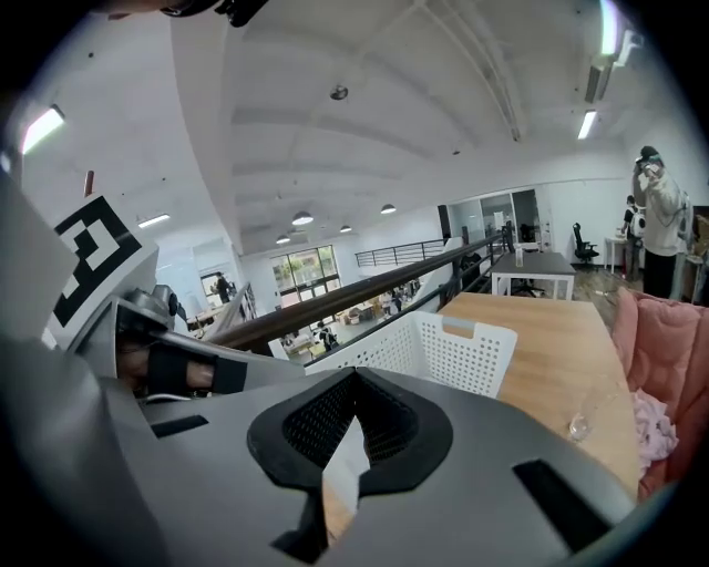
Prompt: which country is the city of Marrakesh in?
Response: Marrakesh is in Morocco.

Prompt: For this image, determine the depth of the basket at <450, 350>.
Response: 0.34m

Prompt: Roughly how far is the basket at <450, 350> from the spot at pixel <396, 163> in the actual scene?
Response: 4.94m

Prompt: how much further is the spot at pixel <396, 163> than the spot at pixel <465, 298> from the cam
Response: 2.95m

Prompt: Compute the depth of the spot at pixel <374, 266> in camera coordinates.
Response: 7.02m

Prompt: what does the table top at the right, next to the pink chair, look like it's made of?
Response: It looks like light-coloured wood or a wood-effect laminate.

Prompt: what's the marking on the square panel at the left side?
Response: black and white blocky fiducial-style marker

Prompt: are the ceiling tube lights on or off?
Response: switched on

